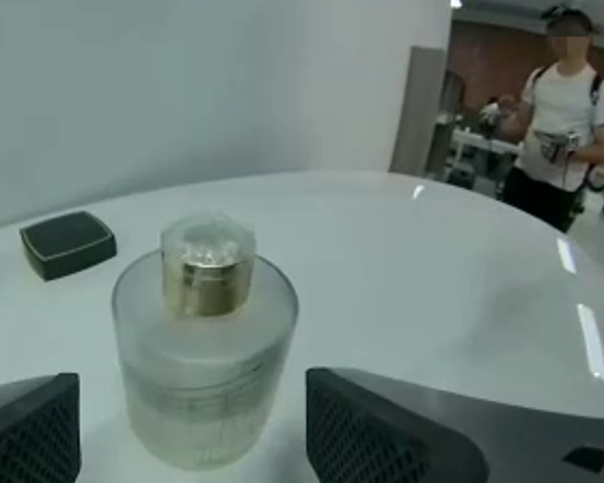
Length of the straight line joining the surface at [87, 346] and the surface at [177, 199]?
=> approximately 21.7 cm
Where in the image do you see any container, and how far from the camera (in cm)? Don't guess: give "None" if it isn't shown.
=> [206, 335], 8.7 cm
I want to know how far the surface at [169, 164] is from the surface at [467, 218].
=> approximately 39.2 cm
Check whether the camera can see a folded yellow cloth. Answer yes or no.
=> no
